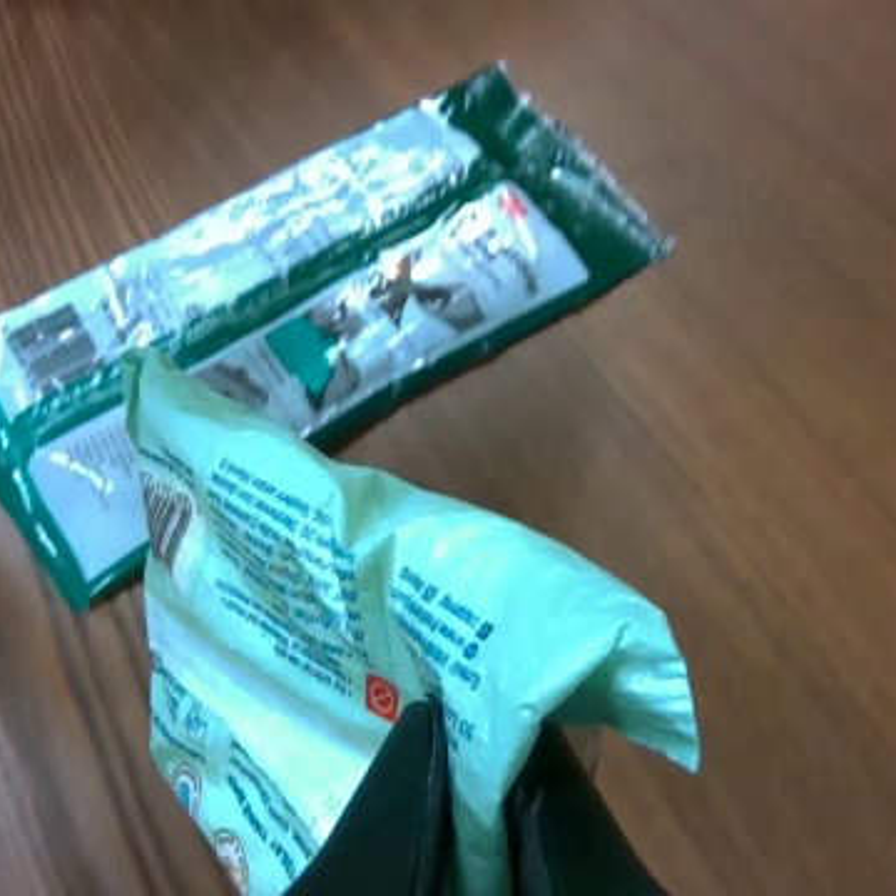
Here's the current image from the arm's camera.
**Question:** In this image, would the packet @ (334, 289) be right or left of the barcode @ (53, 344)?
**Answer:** right

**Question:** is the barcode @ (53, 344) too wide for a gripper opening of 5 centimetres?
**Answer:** no

